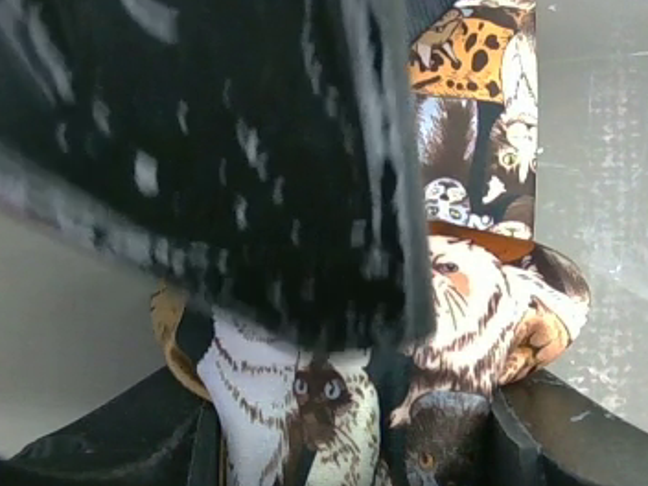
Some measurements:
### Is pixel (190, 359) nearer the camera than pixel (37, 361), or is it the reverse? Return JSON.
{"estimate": "pixel (190, 359)"}

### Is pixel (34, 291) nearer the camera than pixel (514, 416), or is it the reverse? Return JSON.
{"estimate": "pixel (514, 416)"}

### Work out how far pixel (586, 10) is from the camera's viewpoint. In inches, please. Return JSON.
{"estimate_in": 6.1}

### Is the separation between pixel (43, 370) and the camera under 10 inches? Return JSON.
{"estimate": true}

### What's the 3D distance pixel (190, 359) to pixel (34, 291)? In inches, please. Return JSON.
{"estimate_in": 3.2}

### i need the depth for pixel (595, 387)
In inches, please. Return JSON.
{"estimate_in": 5.8}

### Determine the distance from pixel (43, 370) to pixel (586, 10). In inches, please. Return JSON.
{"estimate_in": 5.6}

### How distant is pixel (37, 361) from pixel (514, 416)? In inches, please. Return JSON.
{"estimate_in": 4.4}

